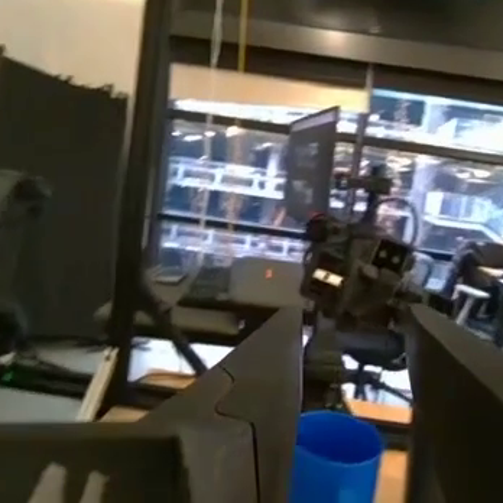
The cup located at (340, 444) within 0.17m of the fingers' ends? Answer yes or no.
No
